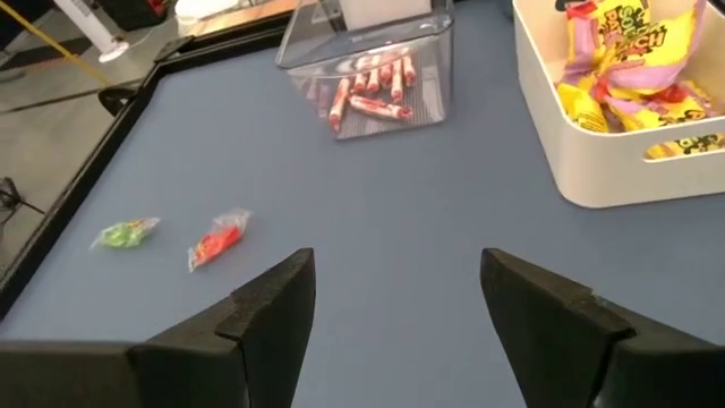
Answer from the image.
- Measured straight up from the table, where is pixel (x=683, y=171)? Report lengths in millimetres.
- 37mm
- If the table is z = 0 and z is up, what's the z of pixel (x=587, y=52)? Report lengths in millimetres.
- 34mm
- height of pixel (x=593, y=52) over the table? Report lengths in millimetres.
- 34mm
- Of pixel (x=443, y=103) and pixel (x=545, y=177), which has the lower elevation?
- Pixel (x=545, y=177)
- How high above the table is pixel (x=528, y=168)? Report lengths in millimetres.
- 0mm
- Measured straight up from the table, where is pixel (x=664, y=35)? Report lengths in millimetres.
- 58mm
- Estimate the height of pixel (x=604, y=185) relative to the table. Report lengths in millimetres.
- 31mm
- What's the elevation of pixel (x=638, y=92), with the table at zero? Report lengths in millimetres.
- 40mm
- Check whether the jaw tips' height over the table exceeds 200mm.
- No
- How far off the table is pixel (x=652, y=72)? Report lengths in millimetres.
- 50mm
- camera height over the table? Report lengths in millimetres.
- 250mm
